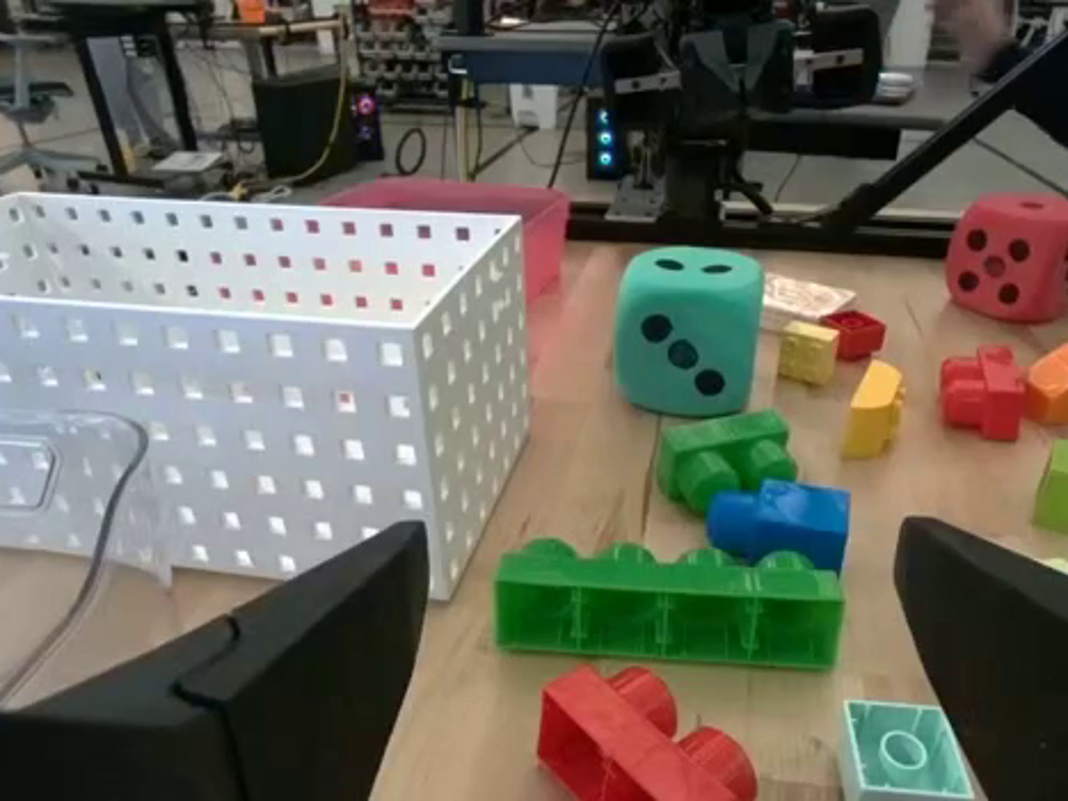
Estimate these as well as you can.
Which way would a fan aimed from the red die at (x=1023, y=241) at the long green brick at (x=710, y=609) push the air, left or right as seen by the camera?
left
If a depth map placed the teal die at (x=689, y=307) at the distance where the long green brick at (x=710, y=609) really is, would the mapped distance for the teal die at (x=689, y=307) be too low or too high?
too low
Which side of the red die at (x=1023, y=241), right or left from the camera's view, can a gripper come in from sideways with no risk of bumping the long green brick at (x=710, y=609)?
right
In a nearest-first ordering of the teal die at (x=689, y=307) and the long green brick at (x=710, y=609) by distance from the camera, would placing the long green brick at (x=710, y=609) second be wrong or correct?
wrong
